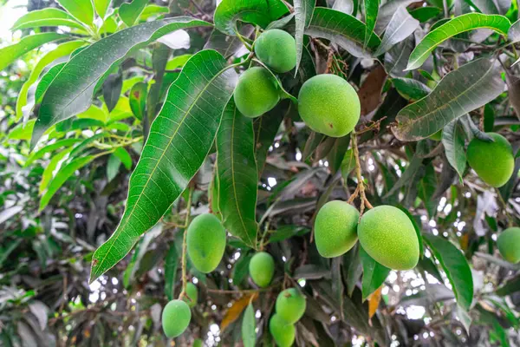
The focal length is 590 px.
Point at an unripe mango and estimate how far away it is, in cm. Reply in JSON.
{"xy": [389, 238], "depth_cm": 54.9}
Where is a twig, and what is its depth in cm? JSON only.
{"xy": [185, 244], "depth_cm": 80.6}
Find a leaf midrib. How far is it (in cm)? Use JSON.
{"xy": [156, 166], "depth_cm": 53.3}
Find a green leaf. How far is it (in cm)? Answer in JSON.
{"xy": [172, 151], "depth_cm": 54.0}
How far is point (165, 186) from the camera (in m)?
0.534
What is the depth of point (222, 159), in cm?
66.0
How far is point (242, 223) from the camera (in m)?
0.687
